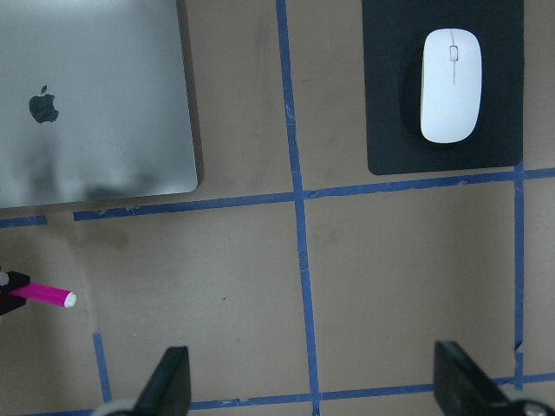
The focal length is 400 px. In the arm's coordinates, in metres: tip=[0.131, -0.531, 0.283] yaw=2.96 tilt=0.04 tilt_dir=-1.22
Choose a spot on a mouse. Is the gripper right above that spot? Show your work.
Mouse: pixel (452, 56)
Spot straight below the gripper: (295, 239)
Gap right in the picture: about 0.156 m
Gap up in the picture: about 0.182 m
Picture right, in the arm's axes = (cos(yaw), sin(yaw)) = (cos(2.96), sin(2.96)) = (-0.984, 0.181)
Picture up, in the arm's axes = (-sin(yaw), cos(yaw)) = (-0.181, -0.984)
Move = gap right * picture right + gap up * picture up = 0.156 * (-0.984, 0.181) + 0.182 * (-0.181, -0.984) = (-0.186, -0.151) m
New position = tip + move = (0.131, -0.531) + (-0.186, -0.151) = (-0.055, -0.682) m
Length of the move = sqrt((-0.186)^2 + (-0.151)^2) = 0.240 m
Lined up (within 0.02 m)? 0.240 >= 0.02, so no
